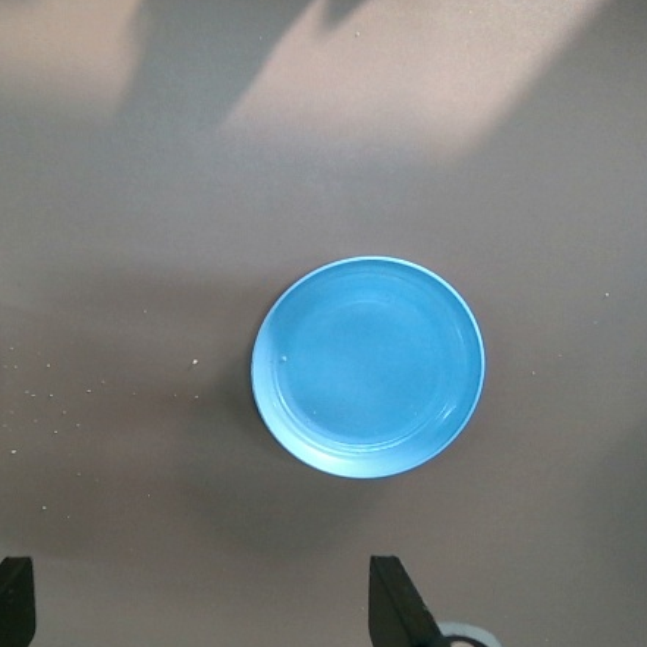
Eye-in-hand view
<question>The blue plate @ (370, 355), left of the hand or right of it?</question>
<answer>right</answer>
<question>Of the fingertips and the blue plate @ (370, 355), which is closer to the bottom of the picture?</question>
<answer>the fingertips</answer>
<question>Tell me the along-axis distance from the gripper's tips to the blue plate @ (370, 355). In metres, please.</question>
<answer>0.344</answer>
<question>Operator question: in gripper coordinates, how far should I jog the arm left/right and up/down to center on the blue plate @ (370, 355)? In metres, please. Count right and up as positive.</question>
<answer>0.126, 0.031</answer>
